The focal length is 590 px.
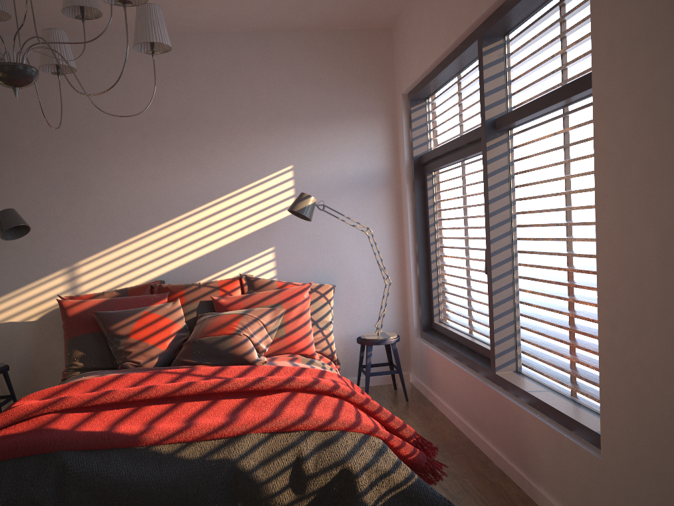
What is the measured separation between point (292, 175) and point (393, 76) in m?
1.15

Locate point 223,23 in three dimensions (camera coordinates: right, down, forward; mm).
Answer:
(-852, -1710, 4502)

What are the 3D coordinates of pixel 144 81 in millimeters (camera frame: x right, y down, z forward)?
(-1480, -1316, 4609)

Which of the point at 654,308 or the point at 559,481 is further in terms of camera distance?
the point at 559,481

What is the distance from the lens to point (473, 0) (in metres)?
3.12

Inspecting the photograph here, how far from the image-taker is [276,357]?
3.91 metres

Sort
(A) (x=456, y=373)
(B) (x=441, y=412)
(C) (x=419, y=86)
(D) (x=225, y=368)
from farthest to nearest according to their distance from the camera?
1. (C) (x=419, y=86)
2. (B) (x=441, y=412)
3. (A) (x=456, y=373)
4. (D) (x=225, y=368)

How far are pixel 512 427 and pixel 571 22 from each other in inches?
74.6

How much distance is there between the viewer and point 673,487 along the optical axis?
1.76 m

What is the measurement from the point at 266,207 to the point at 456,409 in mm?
2166

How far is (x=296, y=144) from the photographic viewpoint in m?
4.78

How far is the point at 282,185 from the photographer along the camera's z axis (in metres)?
4.77

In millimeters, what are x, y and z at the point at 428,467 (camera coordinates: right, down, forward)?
(437, 1027, 2763)

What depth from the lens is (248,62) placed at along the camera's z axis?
4.71 metres

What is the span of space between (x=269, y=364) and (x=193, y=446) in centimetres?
118

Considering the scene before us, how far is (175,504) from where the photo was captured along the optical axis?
2398 millimetres

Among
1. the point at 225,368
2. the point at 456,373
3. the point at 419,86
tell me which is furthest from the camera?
the point at 419,86

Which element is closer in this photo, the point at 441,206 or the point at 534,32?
the point at 534,32

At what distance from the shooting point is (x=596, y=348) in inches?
96.7

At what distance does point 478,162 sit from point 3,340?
376 cm

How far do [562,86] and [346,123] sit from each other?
2505 millimetres

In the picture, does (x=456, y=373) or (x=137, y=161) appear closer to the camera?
(x=456, y=373)

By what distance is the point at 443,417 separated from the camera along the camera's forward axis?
13.0ft
